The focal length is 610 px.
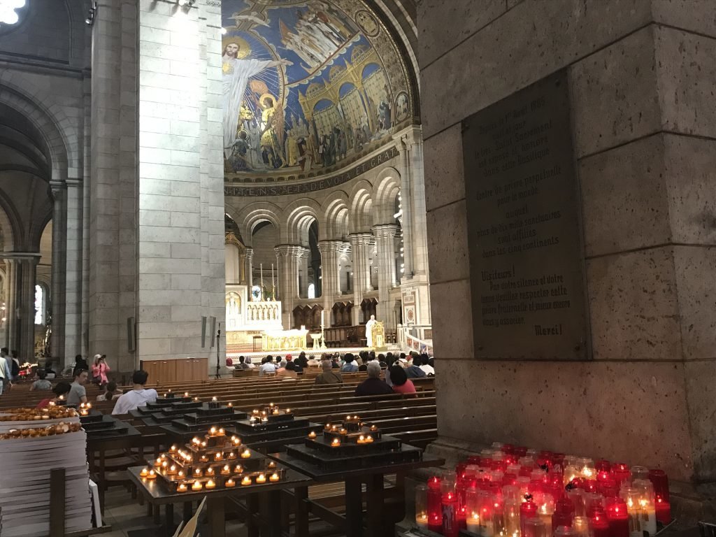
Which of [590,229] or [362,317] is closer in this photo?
[590,229]

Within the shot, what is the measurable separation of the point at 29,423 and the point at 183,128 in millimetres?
9016

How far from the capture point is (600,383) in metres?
2.54

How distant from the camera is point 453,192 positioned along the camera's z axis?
340cm

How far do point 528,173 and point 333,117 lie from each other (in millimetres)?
27469

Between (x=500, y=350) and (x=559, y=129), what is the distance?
107cm

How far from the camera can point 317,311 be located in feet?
104

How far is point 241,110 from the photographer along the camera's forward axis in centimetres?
3006

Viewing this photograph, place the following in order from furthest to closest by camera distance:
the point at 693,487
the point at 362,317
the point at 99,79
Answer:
the point at 362,317
the point at 99,79
the point at 693,487

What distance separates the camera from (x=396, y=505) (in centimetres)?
382

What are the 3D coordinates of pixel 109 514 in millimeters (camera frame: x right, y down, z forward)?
(-1974, 1952, 4859)

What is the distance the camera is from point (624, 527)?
195 cm

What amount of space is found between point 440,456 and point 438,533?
1090mm

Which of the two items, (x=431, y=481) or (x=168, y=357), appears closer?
(x=431, y=481)

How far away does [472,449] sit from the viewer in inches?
124

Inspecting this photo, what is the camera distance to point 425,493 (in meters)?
2.33

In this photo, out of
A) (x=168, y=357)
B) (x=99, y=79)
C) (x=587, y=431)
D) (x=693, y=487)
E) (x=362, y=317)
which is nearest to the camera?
(x=693, y=487)

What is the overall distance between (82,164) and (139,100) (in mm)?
9068

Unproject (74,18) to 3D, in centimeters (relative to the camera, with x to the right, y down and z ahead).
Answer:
(-891, -785, 1922)

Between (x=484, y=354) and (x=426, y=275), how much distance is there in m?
21.3

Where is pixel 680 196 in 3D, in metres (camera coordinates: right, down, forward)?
(1.23, -0.28, 2.33)

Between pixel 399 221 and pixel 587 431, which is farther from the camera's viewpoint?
pixel 399 221

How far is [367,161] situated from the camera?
92.3ft
